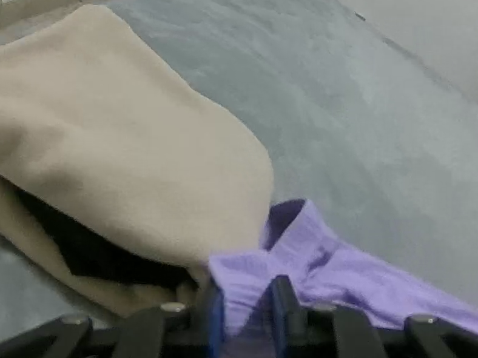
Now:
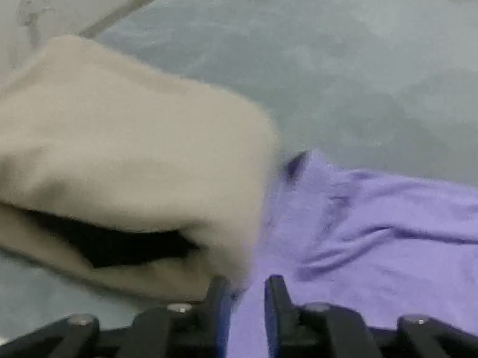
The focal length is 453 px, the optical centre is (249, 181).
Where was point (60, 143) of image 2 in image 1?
[79, 133]
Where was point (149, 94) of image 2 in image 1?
[172, 104]
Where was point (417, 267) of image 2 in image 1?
hidden
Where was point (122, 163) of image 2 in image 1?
[142, 179]
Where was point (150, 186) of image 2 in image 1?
[166, 213]
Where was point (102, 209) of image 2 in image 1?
[109, 221]
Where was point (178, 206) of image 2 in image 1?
[191, 244]
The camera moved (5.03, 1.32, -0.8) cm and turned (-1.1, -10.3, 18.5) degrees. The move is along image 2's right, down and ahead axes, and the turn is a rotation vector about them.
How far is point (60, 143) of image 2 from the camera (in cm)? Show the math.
In image 1: (79, 133)
Lens distortion: too large to triangulate
Estimated depth ≈ 21.5 cm
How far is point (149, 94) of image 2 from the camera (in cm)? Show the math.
In image 1: (172, 104)
Lens distortion: small
Corrected for the turn = (172, 104) rotated by (1.1, 10.3, -18.5) degrees = (231, 112)
Disparity in x = 231 − 149 = 82 px
Pixels from centre = 231 − 249 = -18 px
Depth = (focal length × move right − pixels from centre × move ahead) / disparity = (453 × 5.03 − (-18) × (-0.8)) / 82 = (2278.59 − 14.4) / 82 = 2264.19 / 82 = 27.6 cm
